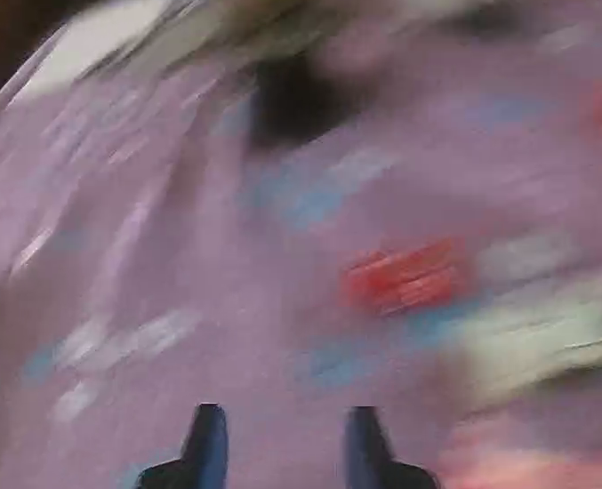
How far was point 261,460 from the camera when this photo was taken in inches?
7.68

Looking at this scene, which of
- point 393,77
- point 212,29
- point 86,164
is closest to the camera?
point 393,77

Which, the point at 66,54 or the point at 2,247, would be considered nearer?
the point at 2,247

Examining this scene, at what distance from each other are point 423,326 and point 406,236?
4.8 centimetres

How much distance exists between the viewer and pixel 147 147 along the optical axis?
376mm

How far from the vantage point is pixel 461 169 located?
258mm

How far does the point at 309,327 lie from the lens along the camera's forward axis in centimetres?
22.9

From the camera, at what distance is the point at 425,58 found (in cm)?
32.4

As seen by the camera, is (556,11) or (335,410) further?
(556,11)

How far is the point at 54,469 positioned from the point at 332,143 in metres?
0.224

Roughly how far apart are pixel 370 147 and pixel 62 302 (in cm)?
19.5

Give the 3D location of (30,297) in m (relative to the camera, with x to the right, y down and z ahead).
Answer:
(-0.167, 0.031, 0.309)

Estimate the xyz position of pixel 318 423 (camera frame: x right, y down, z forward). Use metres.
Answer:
(0.007, 0.067, 0.198)

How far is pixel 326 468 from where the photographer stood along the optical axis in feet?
0.607

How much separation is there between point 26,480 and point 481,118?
293mm

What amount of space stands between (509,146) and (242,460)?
0.190m

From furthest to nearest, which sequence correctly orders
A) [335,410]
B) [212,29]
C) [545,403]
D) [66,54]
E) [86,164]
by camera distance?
[66,54] → [212,29] → [86,164] → [335,410] → [545,403]

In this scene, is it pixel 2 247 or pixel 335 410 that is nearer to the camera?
pixel 335 410

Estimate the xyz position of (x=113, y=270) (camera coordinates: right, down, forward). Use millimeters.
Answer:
(-106, 14, 296)

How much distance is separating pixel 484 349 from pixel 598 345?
0.144ft

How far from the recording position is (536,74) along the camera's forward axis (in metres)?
0.284

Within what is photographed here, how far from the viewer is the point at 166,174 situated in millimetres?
337

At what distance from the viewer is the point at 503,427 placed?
0.173 meters
